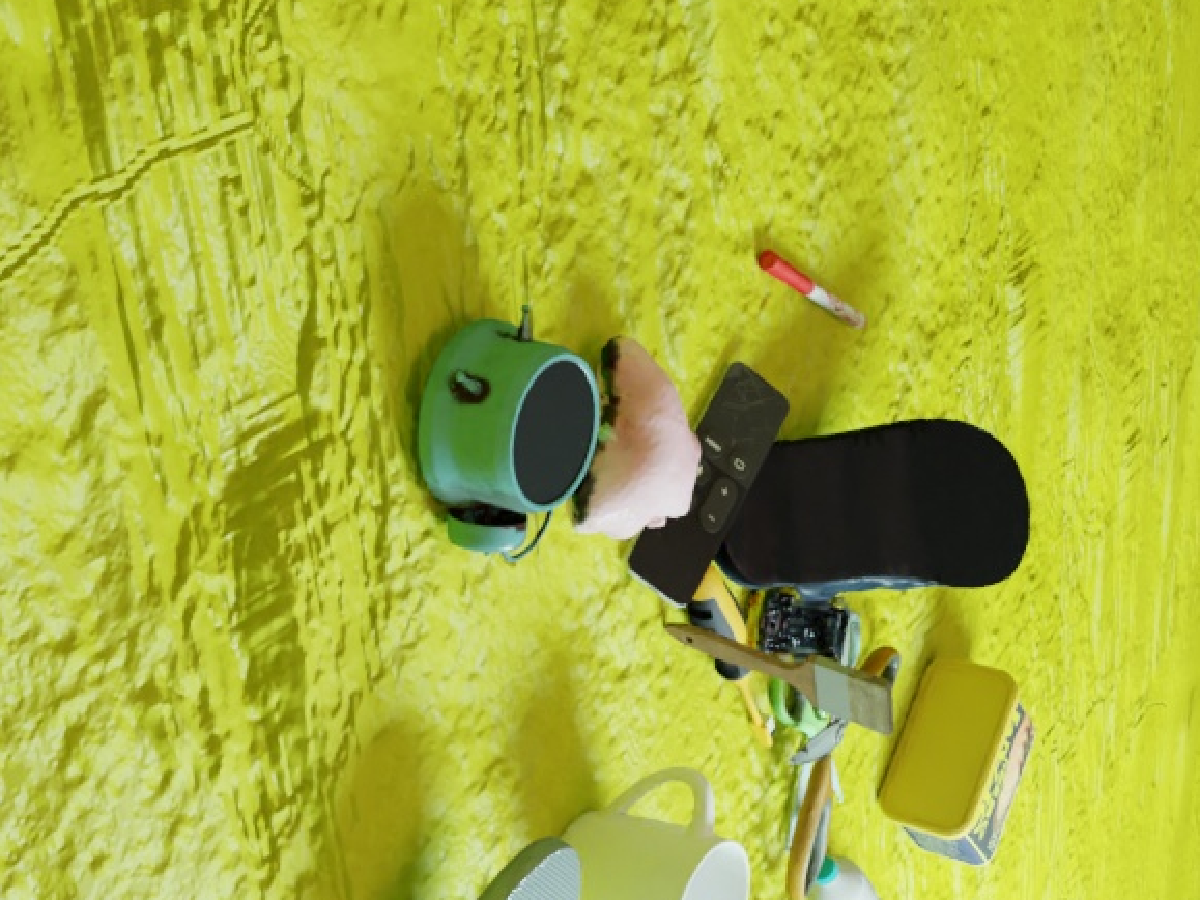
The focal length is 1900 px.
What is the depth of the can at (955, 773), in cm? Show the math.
Edge pixels: (989, 666), (927, 851)
Real size across the view ≈ 15.0 cm
Size in pixels = √((989 − 927)² + (851 − 666)²) = 195 px
Distance from the camera = focal length × real size / size in pixels = 1900 × 15.0 / 195 = 146.2 cm
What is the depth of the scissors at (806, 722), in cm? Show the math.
Edge pixels: (790, 593), (790, 850)
Real size across the view ≈ 17.5 cm
Size in pixels = 850 − 593 = 257 px
Distance from the camera = focal length × real size / size in pixels = 1900 × 17.5 / 257 = 129.4 cm
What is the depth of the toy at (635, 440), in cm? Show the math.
Edge pixels: (635, 338), (603, 536)
Real size across the view ≈ 10.3 cm
Size in pixels = √((635 − 603)² + (536 − 338)²) = 201 px
Distance from the camera = focal length × real size / size in pixels = 1900 × 10.3 / 201 = 97.4 cm
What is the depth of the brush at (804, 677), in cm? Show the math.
Edge pixels: (665, 631), (892, 700)
Real size across the view ≈ 13.3 cm
Size in pixels = √((892 − 665)² + (700 − 631)²) = 237 px
Distance from the camera = focal length × real size / size in pixels = 1900 × 13.3 / 237 = 106.6 cm
